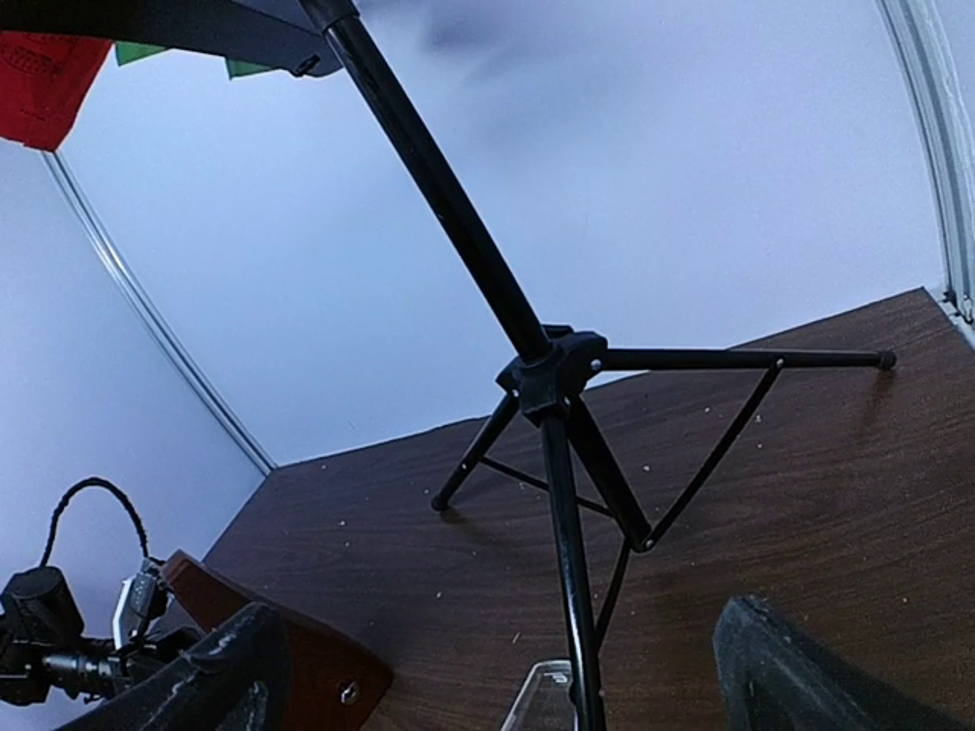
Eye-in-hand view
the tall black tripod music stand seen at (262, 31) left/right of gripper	left
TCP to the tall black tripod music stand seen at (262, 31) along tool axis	22.6 cm
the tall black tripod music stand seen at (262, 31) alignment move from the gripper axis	13.4 cm left, 16.8 cm up
